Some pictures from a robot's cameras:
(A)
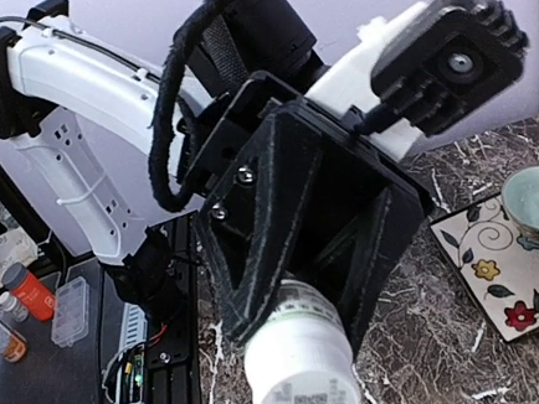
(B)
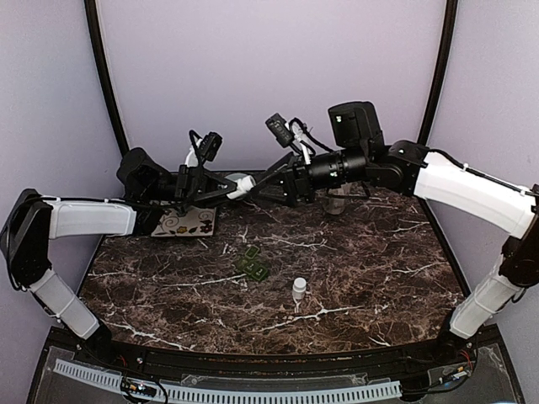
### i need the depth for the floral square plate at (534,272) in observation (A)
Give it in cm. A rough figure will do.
43

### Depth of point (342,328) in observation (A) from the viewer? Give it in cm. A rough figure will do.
12

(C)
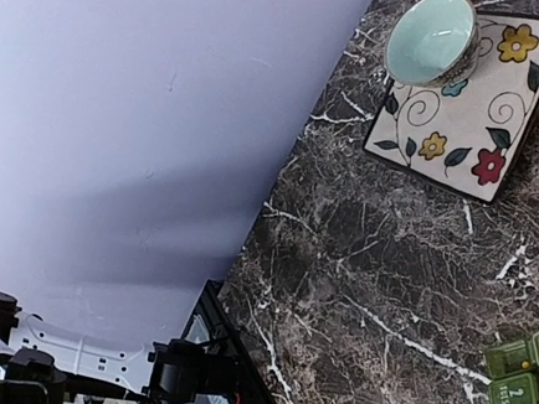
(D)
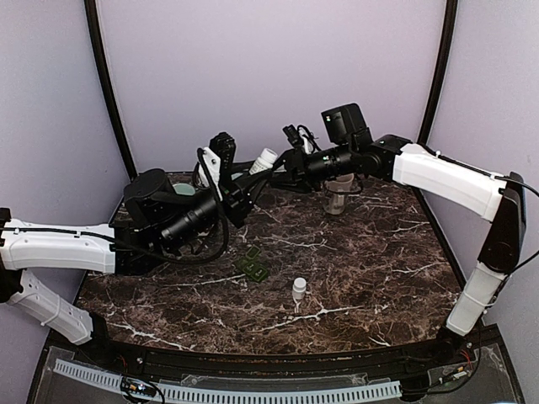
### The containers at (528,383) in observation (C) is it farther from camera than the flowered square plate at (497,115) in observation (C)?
Nope

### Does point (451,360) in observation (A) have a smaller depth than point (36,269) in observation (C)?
Yep

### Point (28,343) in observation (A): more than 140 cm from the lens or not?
Nope

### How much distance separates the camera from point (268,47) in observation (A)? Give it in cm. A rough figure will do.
22

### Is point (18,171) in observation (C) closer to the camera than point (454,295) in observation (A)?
Nope

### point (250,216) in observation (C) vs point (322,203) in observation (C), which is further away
point (250,216) in observation (C)

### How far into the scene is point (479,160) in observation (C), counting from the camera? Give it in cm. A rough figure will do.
38

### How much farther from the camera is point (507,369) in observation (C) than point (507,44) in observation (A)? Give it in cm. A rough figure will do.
17

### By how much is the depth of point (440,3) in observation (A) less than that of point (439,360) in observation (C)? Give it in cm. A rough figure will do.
24

